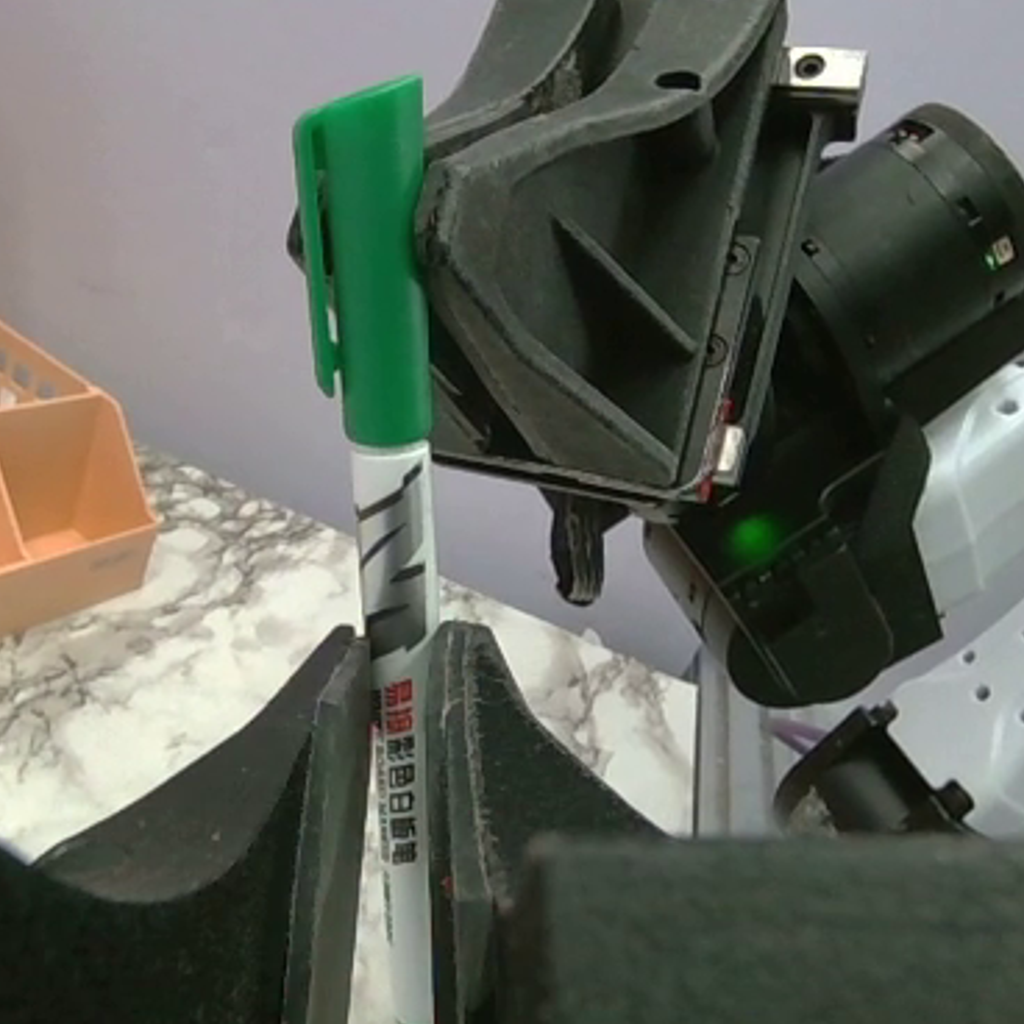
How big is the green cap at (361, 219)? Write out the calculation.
Real size ≈ 4.0 cm
Opposite edges: (357, 94), (370, 445)
Size in pixels = sqrt((370 - 357)^2 + (445 - 94)^2) = 351 px
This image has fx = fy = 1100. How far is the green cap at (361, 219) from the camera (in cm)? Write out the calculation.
Depth = focal length * real size / size in pixels = 1100 * 4.0 / 351 = 12.5 cm
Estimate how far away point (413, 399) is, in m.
0.13
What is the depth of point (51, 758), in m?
0.47
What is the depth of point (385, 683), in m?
0.14
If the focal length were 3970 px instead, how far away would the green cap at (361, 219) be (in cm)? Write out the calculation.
Depth = focal length * real size / size in pixels = 3970 * 4.0 / 351 = 45.2 cm
